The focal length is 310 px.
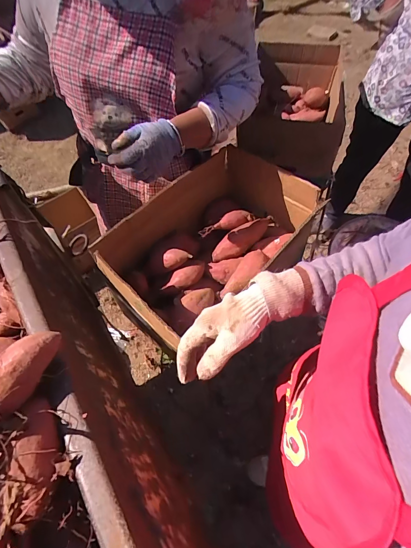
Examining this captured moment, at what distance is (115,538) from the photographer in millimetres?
297

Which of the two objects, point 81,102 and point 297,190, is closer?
point 81,102

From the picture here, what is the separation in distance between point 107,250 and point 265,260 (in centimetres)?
34.3

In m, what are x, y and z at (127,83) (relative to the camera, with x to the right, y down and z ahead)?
(-0.139, -0.342, 0.560)

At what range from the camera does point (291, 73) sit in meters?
1.09

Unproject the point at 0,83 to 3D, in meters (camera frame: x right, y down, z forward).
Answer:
(-0.403, -0.374, 0.614)

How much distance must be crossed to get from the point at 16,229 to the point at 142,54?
1.246 feet

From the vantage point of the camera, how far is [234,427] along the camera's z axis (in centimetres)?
118.7

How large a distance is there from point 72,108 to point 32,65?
0.14 meters

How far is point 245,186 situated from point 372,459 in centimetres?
69.9

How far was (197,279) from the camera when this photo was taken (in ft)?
2.34

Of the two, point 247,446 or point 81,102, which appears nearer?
point 81,102

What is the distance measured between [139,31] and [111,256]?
41.1 centimetres

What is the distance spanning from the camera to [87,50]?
549 millimetres

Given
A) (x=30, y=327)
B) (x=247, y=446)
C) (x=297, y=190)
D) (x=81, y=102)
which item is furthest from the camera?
(x=247, y=446)

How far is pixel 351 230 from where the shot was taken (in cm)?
97.2

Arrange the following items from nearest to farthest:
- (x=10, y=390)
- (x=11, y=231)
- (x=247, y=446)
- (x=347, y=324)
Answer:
(x=347, y=324), (x=10, y=390), (x=11, y=231), (x=247, y=446)

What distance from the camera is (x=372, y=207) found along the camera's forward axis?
5.729 feet

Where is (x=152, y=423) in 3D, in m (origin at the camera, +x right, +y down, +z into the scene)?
(-0.199, 0.560, 1.169)

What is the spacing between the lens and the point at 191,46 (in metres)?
0.58

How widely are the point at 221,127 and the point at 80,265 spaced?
1026mm

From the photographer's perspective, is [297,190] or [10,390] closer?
[10,390]

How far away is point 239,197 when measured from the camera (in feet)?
2.76
